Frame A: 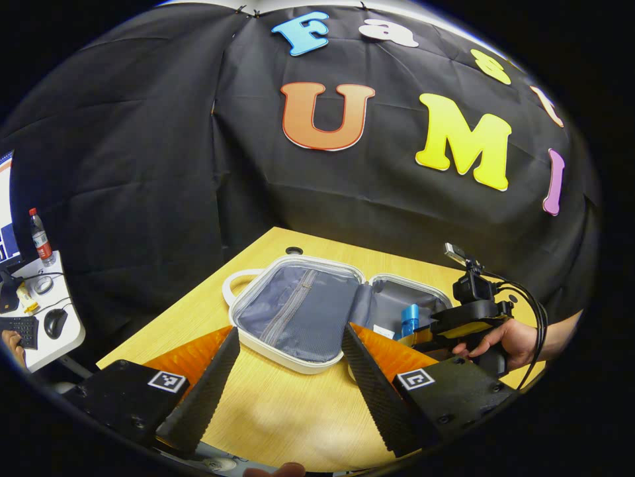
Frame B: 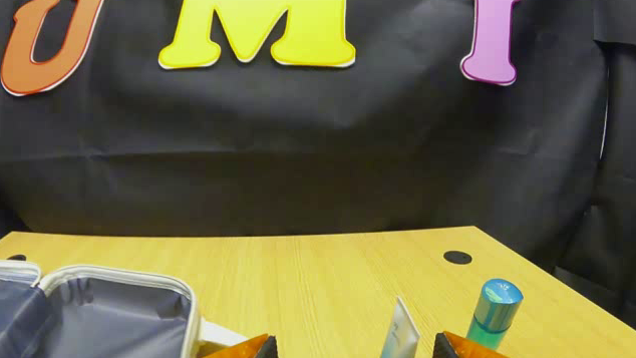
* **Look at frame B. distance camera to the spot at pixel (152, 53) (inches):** 18.3
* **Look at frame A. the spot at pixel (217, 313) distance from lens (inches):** 13.4
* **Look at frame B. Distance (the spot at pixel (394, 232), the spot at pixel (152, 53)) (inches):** 23.6
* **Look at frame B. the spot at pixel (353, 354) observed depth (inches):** 11.3
